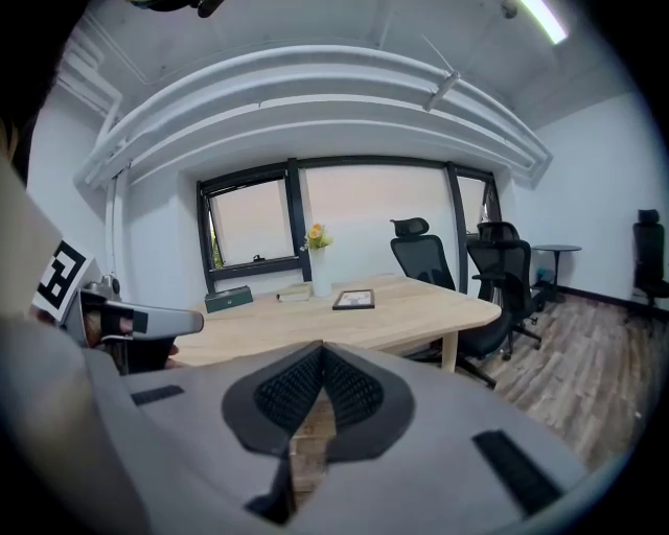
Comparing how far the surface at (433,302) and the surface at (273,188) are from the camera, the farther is the surface at (273,188).
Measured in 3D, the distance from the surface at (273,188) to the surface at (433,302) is 143.4 centimeters.
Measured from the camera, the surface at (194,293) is 103.4 centimeters away.
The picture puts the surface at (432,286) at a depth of 61.8 centimeters.
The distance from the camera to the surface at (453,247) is 143.7 centimeters.
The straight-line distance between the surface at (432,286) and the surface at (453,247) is 125.6 centimeters.
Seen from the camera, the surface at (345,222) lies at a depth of 134.4 centimeters.
